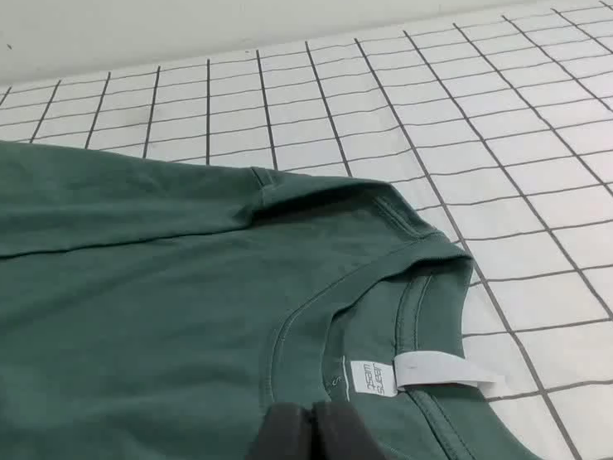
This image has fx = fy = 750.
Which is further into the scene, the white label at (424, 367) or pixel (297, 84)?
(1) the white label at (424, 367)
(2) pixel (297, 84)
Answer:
(2)
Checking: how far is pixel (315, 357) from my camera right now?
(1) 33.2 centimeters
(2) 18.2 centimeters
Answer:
(1)
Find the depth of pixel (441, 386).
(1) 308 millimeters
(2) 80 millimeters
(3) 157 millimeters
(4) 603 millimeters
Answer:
(1)
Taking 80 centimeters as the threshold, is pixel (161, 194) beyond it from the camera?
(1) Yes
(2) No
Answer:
(2)
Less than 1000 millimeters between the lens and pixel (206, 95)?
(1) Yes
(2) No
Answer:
(1)
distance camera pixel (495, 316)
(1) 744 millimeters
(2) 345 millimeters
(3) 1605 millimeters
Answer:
(2)
